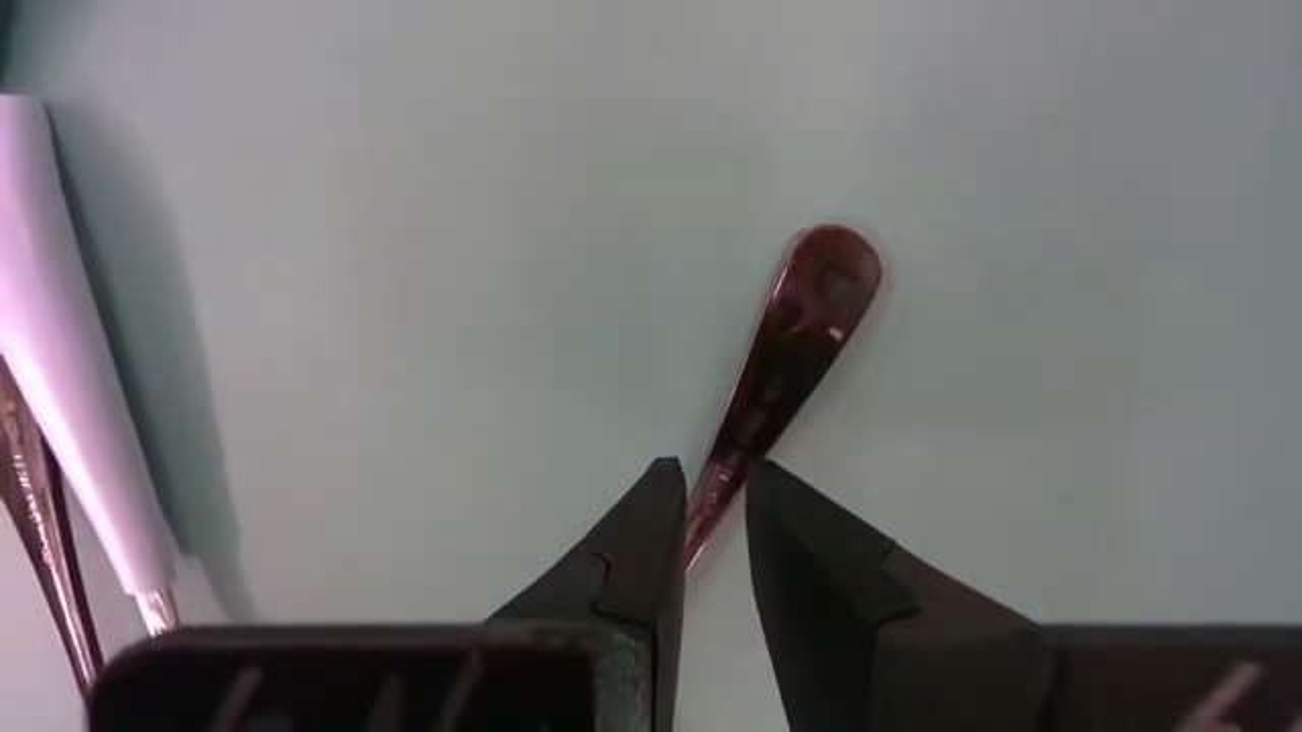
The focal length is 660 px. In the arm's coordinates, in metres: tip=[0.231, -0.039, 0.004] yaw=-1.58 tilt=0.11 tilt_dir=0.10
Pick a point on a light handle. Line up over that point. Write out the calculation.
Light handle: at (82, 346)
Spot straight below the gripper: (713, 464)
Error right in the image: about -0.110 m
Error up in the image: about 0.023 m
Image right, in the arm's axes = (cos(yaw), sin(yaw)) = (cos(-1.58), sin(-1.58)) = (-0.009, -1.000)
Image up, in the arm's axes = (-sin(yaw), cos(yaw)) = (1.000, -0.009)
Move = error right * image right + error up * image up = -0.110 * (-0.009, -1.000) + 0.023 * (1.000, -0.009) = (0.024, 0.110) m
New position = tip + move = (0.231, -0.039) + (0.024, 0.110) = (0.255, 0.071) m
Length of the move = sqrt(0.024^2 + 0.110^2) = 0.113 m
Lined up already (within 0.02 m)? 0.113 >= 0.02, so no
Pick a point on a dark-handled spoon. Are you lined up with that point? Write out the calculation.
Dark-handled spoon: at (798, 336)
Spot straight below the gripper: (713, 464)
Error right in the image: about 0.014 m
Error up in the image: about 0.024 m
Image right, in the arm's axes = (cos(yaw), sin(yaw)) = (cos(-1.58), sin(-1.58)) = (-0.009, -1.000)
Image up, in the arm's axes = (-sin(yaw), cos(yaw)) = (1.000, -0.009)
Move = error right * image right + error up * image up = 0.014 * (-0.009, -1.000) + 0.024 * (1.000, -0.009) = (0.024, -0.014) m
New position = tip + move = (0.231, -0.039) + (0.024, -0.014) = (0.255, -0.053) m
Length of the move = sqrt(0.024^2 + (-0.014)^2) = 0.028 m
Lined up (within 0.02 m)? 0.028 >= 0.02, so no
